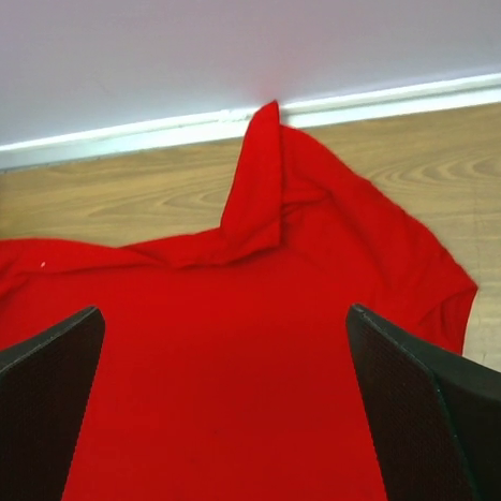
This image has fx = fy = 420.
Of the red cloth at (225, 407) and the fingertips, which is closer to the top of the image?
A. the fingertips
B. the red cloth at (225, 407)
A.
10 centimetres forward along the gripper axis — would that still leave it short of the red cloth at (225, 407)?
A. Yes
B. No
B.
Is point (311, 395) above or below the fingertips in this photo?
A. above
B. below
B.
